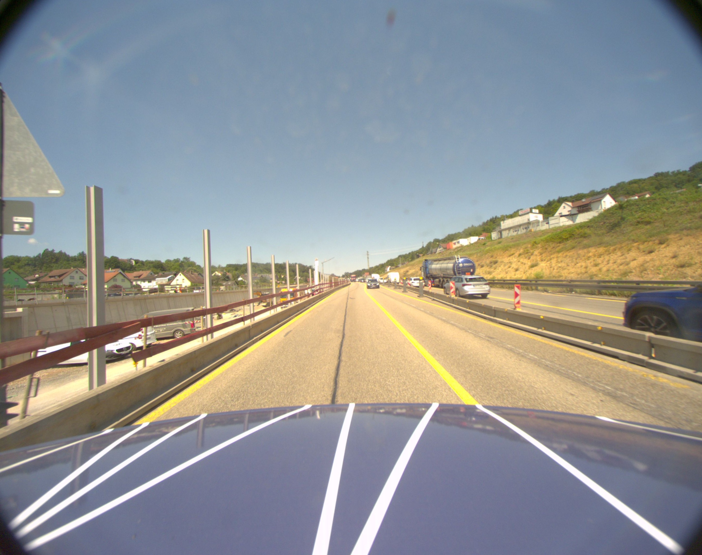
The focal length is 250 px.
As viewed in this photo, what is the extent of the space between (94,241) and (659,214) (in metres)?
34.4

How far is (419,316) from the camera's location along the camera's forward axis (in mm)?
10168

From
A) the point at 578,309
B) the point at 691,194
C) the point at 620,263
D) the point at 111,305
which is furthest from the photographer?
the point at 111,305

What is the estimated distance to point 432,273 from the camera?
3384cm

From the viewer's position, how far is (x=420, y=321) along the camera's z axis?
906 cm

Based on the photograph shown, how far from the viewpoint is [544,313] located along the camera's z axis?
961 cm

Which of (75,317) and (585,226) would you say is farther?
(585,226)

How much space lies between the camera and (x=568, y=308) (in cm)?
1058

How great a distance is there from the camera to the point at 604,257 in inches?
793

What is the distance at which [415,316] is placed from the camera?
10037 mm

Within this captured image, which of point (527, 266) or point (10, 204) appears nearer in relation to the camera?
point (10, 204)

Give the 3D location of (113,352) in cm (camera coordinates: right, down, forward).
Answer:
(-328, 99, 338)

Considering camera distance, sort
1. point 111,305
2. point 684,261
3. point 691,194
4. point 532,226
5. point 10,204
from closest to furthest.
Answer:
point 10,204, point 684,261, point 691,194, point 111,305, point 532,226

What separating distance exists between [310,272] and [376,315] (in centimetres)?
3138

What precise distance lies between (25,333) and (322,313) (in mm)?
27166

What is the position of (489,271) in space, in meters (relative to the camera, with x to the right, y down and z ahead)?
(20.28, -1.30, 36.41)

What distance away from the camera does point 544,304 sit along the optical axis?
39.7 feet

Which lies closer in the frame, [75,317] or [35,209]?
[35,209]

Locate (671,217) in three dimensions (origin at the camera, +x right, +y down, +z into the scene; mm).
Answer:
(24124, -4727, 18640)

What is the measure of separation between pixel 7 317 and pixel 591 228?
172 feet

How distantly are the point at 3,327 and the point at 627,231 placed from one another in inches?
2055

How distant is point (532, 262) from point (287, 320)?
31.8 metres

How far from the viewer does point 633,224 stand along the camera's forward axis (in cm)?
2131
